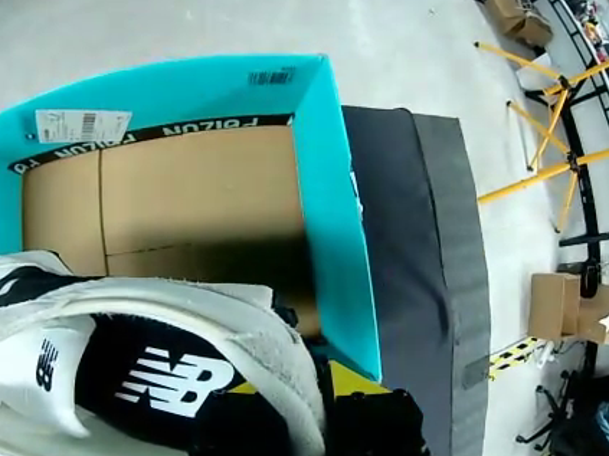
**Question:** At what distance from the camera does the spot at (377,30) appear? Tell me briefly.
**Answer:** The camera is 55.2 inches from the spot at (377,30).

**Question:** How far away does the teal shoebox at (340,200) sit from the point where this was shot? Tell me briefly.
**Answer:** 9.8 inches from the camera.

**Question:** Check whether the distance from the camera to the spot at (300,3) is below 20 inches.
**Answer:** Nope.

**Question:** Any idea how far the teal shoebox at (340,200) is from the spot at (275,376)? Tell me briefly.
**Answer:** Around 7.5 inches, point to point.

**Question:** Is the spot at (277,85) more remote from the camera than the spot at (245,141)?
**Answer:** Nope.

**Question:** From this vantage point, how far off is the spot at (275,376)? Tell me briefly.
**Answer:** Somewhere near 2.8 inches.

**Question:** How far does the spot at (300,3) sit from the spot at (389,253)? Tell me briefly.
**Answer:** Roughly 61.9 inches in a straight line.

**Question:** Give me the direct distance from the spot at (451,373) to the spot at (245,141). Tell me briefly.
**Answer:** About 18.1 inches.

